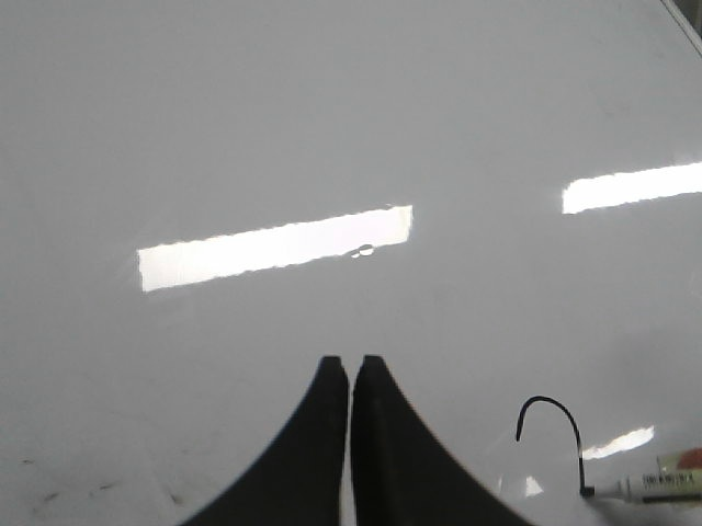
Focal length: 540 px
Query: How far from point (x=422, y=490) is point (x=111, y=433), in mm? No need to be exact. Number only.
Result: 226
Query: What's the z-distance of point (x=691, y=492) from the camera, in mm? No need to be exact. Number only.
Result: 283
Query: which is nearer, point (x=375, y=193) or point (x=46, y=501)
Result: point (x=46, y=501)
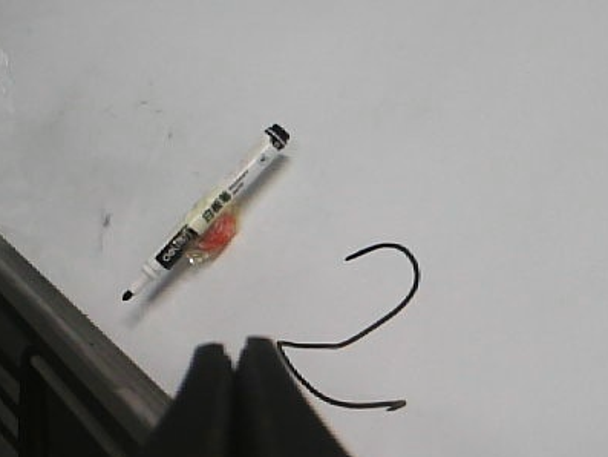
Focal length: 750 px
Query: How far from point (x=504, y=358) is point (x=277, y=367), in mm? No need to be exact. Number only.
Result: 248
Query: What's the z-distance of point (x=601, y=166) from the camera, in mm? No need to be exact. Number only.
Result: 349
Query: which is nearer, point (x=467, y=289) or point (x=277, y=367)
Result: point (x=277, y=367)
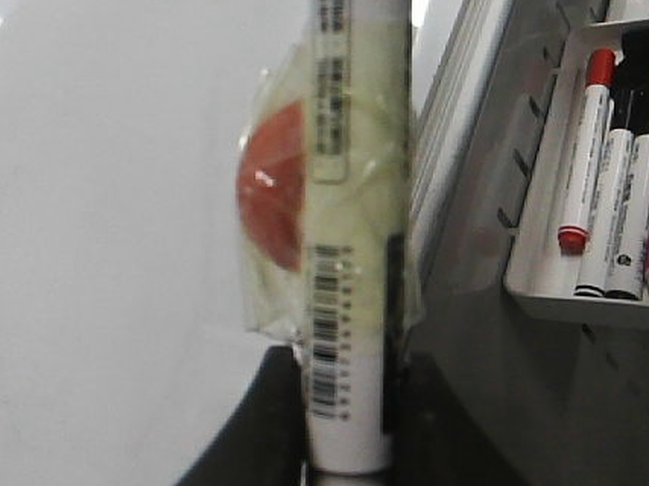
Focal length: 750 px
Query: How far from point (x=508, y=14) is point (x=423, y=210), in mm? No need to be exact. Number only.
Result: 102
Query: What's the z-distance of point (x=423, y=210) from the camera, in mm? No need to be exact. Number only.
Result: 258
Query: which is nearer, point (x=198, y=205) or point (x=353, y=318)
Result: point (x=353, y=318)
